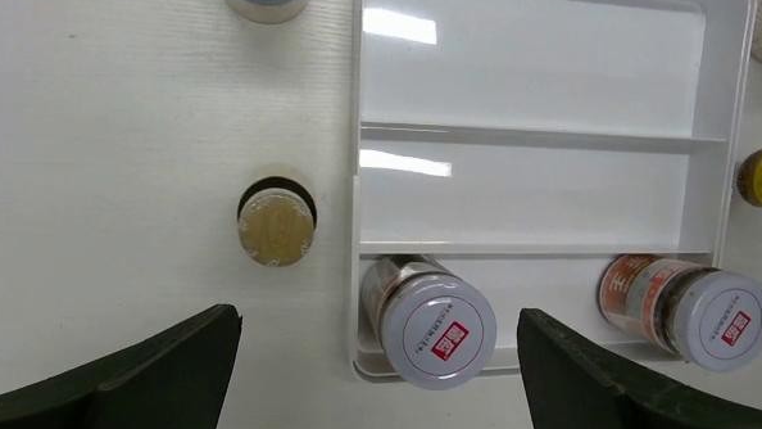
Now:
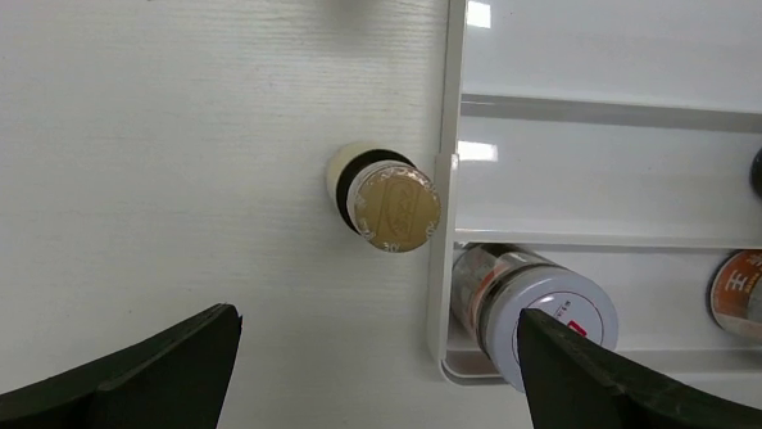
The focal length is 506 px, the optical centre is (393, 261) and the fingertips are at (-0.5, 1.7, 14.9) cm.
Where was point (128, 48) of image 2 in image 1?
[53, 81]
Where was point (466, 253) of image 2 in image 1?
[377, 263]
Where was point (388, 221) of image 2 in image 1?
[268, 241]
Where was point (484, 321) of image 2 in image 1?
[381, 325]
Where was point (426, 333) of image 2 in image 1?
[343, 337]
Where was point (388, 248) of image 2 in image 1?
[269, 264]
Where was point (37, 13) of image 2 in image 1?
out of view
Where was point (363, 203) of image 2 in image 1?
[245, 226]
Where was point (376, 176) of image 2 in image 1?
[256, 204]
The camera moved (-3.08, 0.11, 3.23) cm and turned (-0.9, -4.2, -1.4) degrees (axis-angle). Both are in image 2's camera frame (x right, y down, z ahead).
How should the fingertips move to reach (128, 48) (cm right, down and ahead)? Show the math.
Same point in image 1: (53, 81)
Lens distortion: small
Corrected for the turn = (53, 81) rotated by (0.9, 4.2, 1.4) degrees = (107, 73)
Parallax in y = 73 - 48 = 25 px
Pixels from centre = 73 - 261 = -188 px
Depth = (focal length * move down - pixels from centre * move ahead) / parallax = (506 * 0.11 - (-188) * 3.23) / 25 = (55.66 - (-607.24)) / 25 = 662.9 / 25 = 26.5 cm
Right of the camera ~ -14.0 cm
Down from the camera ~ -11.3 cm
From the fingertips = (right, down, depth) - fingertips = (-14.0, -11.3, 26.5) - (-0.5, 1.7, 14.9) = (-13.5, -13.0, 11.6) cm
Between the fingers? no
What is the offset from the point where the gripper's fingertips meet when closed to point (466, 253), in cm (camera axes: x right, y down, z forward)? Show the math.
Same point in image 1: (377, 263)
Lens distortion: small
Corrected for the turn = (377, 263) rotated by (0.9, 4.2, 1.4) degrees = (414, 255)
Parallax in x = 414 - 466 = -52 px
Pixels from centre = 414 - 393 = 21 px
Depth = (focal length * move right - pixels from centre * move ahead) / parallax = (506 * (-3.08) - 21 * 3.23) / (-52) = (-1558.48 - 67.83) / (-52) = -1626.31 / (-52) = 31.3 cm
Right of the camera = (x - centre x) * depth / focal length = (466 - 393) * 31.3 / 506 = 4.5 cm
Down from the camera = (y - centre y) * depth / focal length = (253 - 261) * 31.3 / 506 = -0.5 cm
From the fingertips = (right, down, depth) - fingertips = (4.5, -0.5, 31.3) - (-0.5, 1.7, 14.9) = (5.0, -2.2, 16.4) cm
Between the fingers? no
